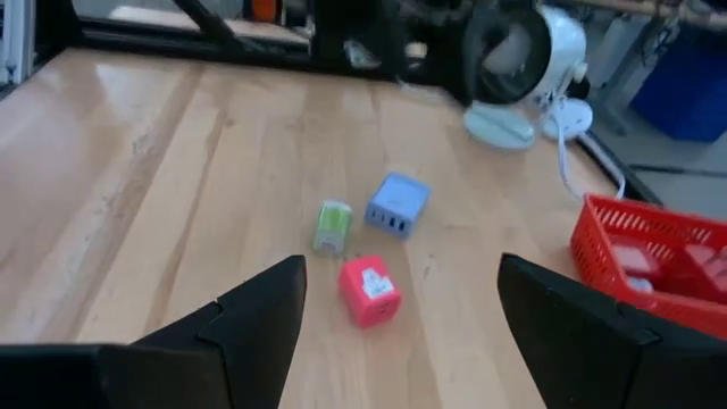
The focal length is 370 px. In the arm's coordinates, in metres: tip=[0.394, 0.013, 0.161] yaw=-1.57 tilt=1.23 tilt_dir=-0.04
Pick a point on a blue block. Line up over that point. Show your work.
Blue block: pixel (397, 205)
Spot straight below the gripper: below the picture
Error right in the picture ~ 0.032 m
Error up in the picture ~ 0.179 m
Picture right, in the arm's axes = (cos(yaw), sin(yaw)) = (cos(-1.57), sin(-1.57)) = (0.001, -1.000)
Picture up, in the arm's axes = (-sin(yaw), cos(yaw)) = (1.000, 0.001)
Move = error right * picture right + error up * picture up = 0.032 * (0.001, -1.000) + 0.179 * (1.000, 0.001) = (0.179, -0.032) m
Goal = tip + move = (0.394, 0.013) + (0.179, -0.032) = (0.573, -0.019) m
Distance to move = sqrt(0.179**2 + (-0.032)**2) = 0.182 m
Lined up to begin with (within 0.02 m)? 0.182 >= 0.02, so no
